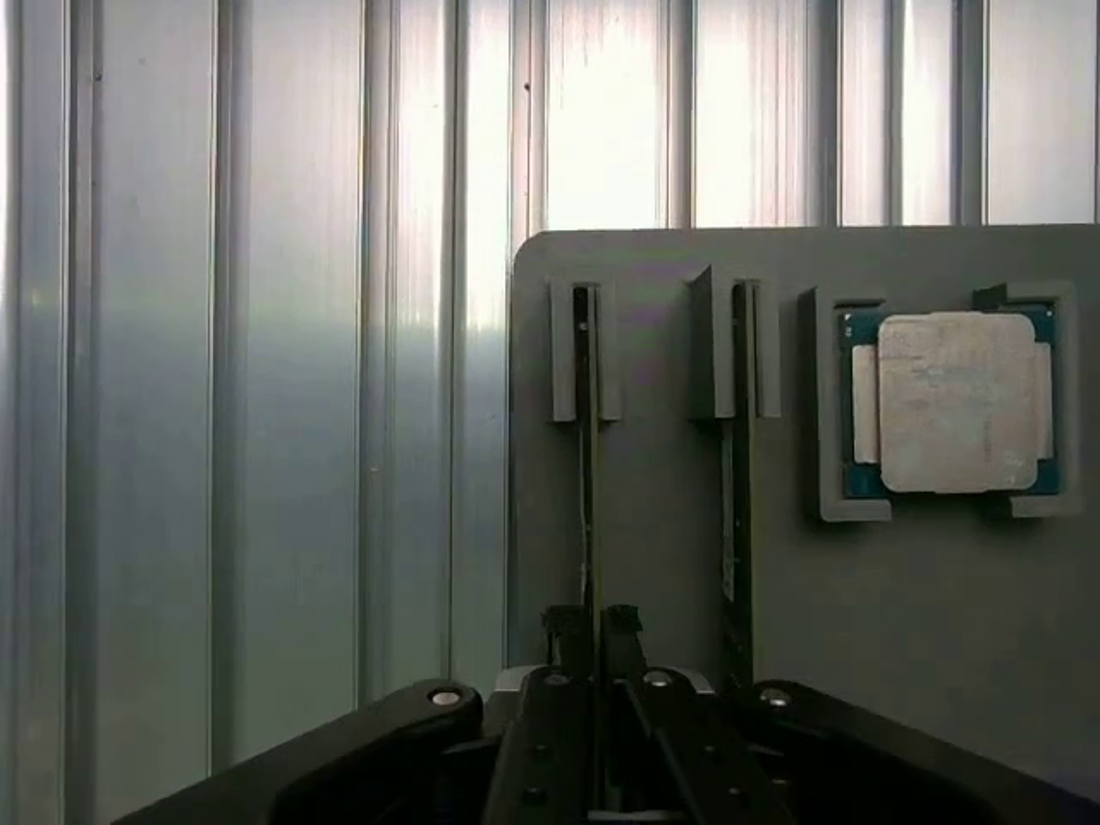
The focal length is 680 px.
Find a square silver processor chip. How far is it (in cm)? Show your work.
Position in the image: (958, 403)
Edges: (961, 311), (967, 493)
Span in pixels = √((967 − 961)² + (493 − 311)²) = 182 px
Actual span ≈ 4.3 cm
Distance = focal length × actual span ÷ span in pixels = 680 × 4.3 ÷ 182 = 16.1 cm
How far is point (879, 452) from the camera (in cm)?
16.0
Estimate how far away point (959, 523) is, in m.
0.172
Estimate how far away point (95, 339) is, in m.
0.180
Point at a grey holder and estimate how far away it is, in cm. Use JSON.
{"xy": [664, 518], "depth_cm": 17.3}
